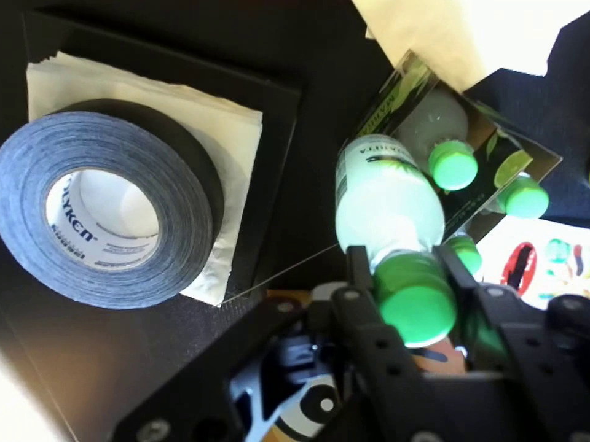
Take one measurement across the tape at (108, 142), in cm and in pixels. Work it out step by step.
Real size ~ 15.9 cm
Edge pixels: (65, 296), (142, 105)
Size in pixels = sqrt((142 - 65)**2 + (296 - 105)**2) = 206 px
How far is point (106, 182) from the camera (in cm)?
35.9
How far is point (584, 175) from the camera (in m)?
0.443
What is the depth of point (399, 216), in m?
0.187
